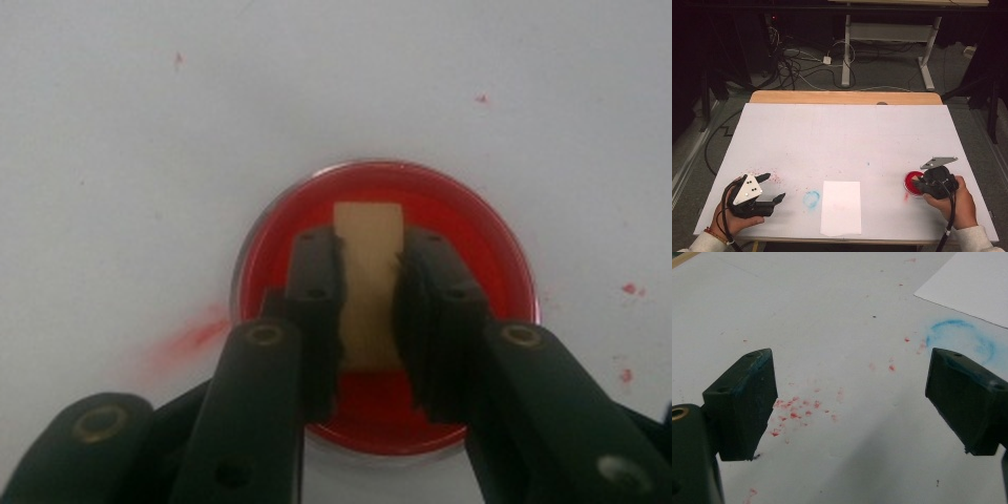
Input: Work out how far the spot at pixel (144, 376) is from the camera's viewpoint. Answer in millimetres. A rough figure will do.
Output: 119
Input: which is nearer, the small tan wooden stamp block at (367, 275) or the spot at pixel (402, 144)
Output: small tan wooden stamp block at (367, 275)
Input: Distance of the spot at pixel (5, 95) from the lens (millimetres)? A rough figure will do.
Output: 139
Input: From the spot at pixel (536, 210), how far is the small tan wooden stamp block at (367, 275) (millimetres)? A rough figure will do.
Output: 73
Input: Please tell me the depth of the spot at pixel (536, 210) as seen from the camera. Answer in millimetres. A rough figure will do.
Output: 143
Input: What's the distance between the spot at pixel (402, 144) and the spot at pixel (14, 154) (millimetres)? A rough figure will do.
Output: 118
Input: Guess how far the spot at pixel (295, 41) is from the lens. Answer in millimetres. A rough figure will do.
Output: 153
